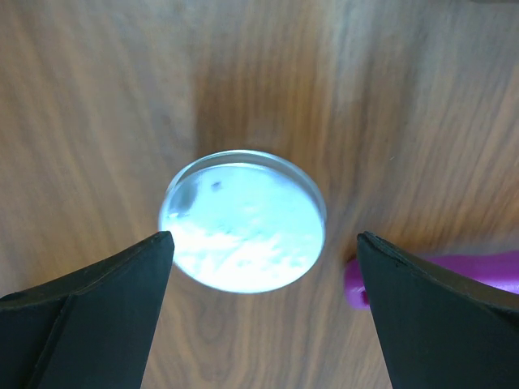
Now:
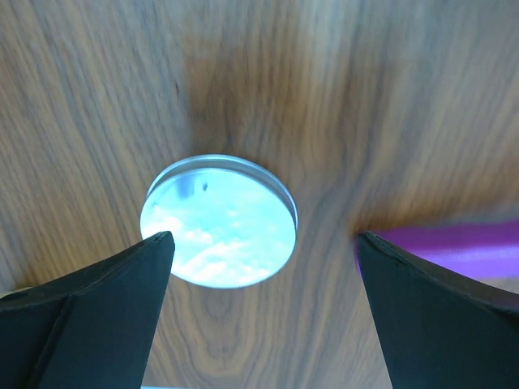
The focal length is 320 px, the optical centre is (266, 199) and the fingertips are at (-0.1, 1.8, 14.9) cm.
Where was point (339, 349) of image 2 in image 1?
[334, 376]
